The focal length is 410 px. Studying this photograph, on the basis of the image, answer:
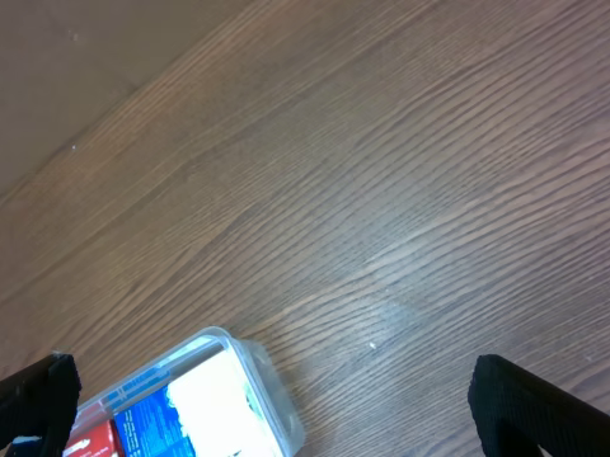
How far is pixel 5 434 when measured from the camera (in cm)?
6.8

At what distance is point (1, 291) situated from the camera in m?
0.55

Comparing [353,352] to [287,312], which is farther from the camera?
[287,312]

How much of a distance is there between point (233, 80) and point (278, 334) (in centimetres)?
31.4

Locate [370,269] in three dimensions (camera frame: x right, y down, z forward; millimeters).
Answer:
(63, 40, 412)

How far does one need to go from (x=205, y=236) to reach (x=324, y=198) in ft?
0.48

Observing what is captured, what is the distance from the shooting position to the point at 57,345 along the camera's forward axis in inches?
19.61

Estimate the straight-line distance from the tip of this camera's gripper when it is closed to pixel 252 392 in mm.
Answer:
298

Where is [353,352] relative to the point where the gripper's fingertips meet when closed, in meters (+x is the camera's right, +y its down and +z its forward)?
(0.054, 0.083, 0.304)

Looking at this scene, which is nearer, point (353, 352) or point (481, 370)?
point (481, 370)

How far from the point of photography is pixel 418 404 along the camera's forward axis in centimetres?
37.3

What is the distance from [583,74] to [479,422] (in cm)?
41.5

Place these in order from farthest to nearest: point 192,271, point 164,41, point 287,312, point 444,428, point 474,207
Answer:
point 164,41 > point 192,271 > point 287,312 > point 474,207 > point 444,428

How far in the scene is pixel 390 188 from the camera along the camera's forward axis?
424 mm

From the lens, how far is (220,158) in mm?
491

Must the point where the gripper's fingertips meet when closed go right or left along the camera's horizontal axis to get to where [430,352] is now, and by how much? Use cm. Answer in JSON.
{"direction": "right", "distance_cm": 12.0}

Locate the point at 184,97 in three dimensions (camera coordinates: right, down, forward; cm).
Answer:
(-15.8, -17.2, 52.7)

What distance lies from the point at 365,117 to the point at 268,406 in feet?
1.01

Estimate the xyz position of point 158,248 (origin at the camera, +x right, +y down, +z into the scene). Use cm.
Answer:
(-17.9, 2.4, 48.8)

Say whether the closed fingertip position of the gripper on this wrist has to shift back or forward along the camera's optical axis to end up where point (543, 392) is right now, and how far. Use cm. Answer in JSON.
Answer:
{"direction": "back", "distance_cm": 1.9}

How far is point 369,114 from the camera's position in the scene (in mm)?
449

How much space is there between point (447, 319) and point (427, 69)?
0.26 metres

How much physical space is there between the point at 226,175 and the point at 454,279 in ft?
0.89

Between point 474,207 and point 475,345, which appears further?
point 474,207

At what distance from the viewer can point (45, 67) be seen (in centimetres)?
46.6

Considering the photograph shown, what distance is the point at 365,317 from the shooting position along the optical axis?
1.323ft

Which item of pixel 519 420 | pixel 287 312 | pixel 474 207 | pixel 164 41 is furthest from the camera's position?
pixel 164 41
